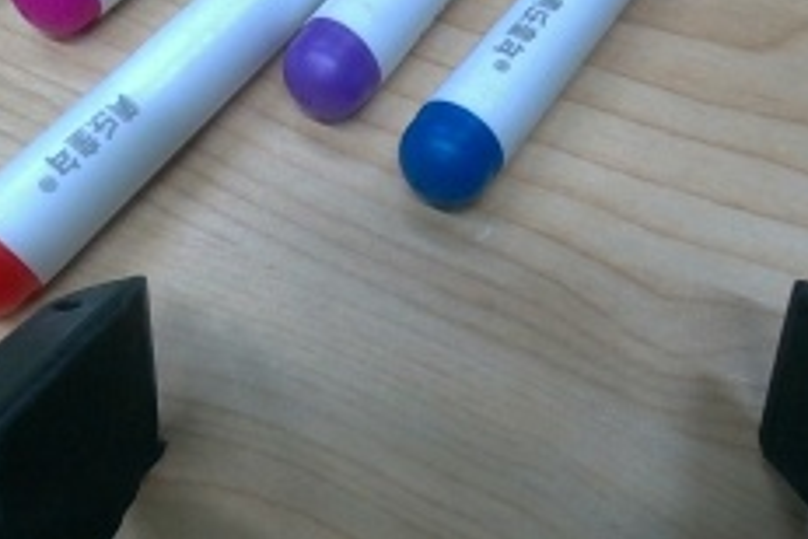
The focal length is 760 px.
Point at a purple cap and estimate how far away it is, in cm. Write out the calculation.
Pixel: (330, 68)
Edges: (298, 39), (362, 103)
Span in pixels = sqrt((362 - 298)^2 + (103 - 39)^2) = 91 px
Real span ≈ 1.4 cm
Distance from the camera = focal length * real span / span in pixels = 760 * 1.4 / 91 = 11.7 cm
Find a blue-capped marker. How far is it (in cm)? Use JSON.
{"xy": [473, 124], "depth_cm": 10.7}
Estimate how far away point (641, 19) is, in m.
0.136
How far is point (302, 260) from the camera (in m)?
0.113
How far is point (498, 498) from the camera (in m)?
0.097
